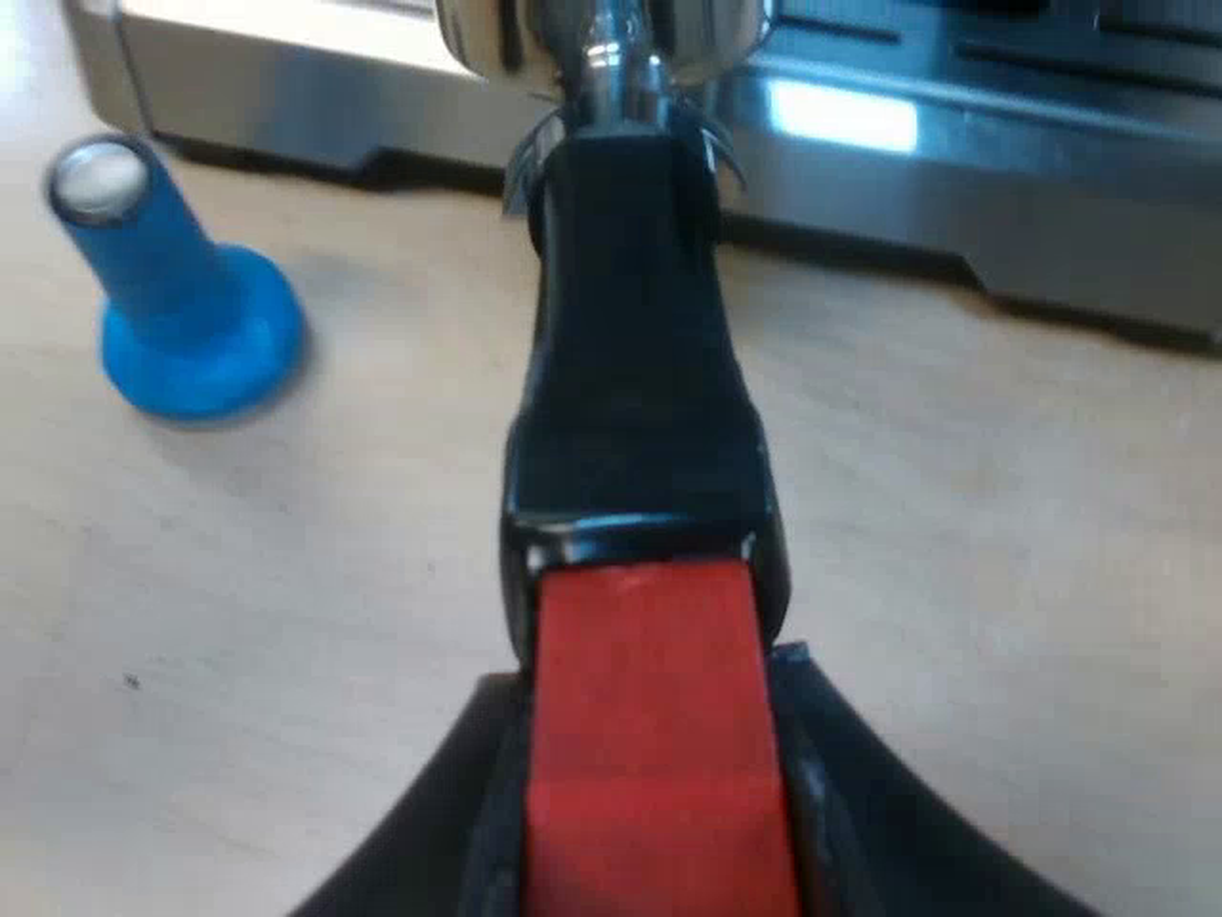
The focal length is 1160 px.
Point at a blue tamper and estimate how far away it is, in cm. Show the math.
Location: (201, 319)
Opposite edges: (137, 140), (226, 414)
Size in pixels = sqrt((226 - 137)**2 + (414 - 140)**2) = 288 px
True size ~ 7.0 cm
Distance from the camera = focal length * true size / size in pixels = 1160 * 7.0 / 288 = 28.2 cm
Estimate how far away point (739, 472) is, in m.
0.111
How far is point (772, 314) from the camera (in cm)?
32.5
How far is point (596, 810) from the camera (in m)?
0.087
